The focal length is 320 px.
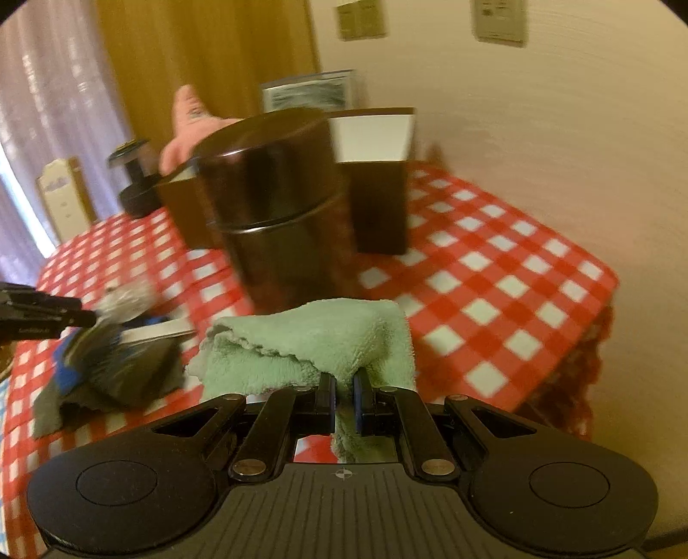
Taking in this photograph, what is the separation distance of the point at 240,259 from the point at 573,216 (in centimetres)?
40.4

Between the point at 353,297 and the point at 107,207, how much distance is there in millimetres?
1635

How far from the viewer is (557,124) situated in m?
0.29

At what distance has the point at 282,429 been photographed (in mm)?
70

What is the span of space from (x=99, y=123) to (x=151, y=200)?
103.8 centimetres

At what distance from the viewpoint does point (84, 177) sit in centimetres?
78.2

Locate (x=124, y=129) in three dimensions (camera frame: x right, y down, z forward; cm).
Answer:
(-102.2, -77.7, 109.7)

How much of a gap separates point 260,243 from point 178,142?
1.743 feet

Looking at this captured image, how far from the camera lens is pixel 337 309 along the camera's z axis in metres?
0.15

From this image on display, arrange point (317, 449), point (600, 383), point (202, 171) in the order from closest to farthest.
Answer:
point (202, 171), point (317, 449), point (600, 383)

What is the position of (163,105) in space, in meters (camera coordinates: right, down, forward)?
(-0.420, -0.445, 0.572)

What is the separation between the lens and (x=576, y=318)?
268mm

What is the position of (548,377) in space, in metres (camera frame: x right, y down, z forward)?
(0.182, 0.072, 0.236)

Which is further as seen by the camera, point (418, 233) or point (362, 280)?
point (418, 233)

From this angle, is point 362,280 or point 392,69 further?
point 392,69

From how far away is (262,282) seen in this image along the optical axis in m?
0.24

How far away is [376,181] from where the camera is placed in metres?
0.31

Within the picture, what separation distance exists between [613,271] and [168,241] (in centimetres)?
67.7

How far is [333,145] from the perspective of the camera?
0.20 metres

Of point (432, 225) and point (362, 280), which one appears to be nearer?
point (362, 280)

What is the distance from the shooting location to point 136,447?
54 millimetres

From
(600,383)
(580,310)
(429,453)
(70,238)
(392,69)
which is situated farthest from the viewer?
(70,238)

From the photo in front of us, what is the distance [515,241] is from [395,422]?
36.4 centimetres
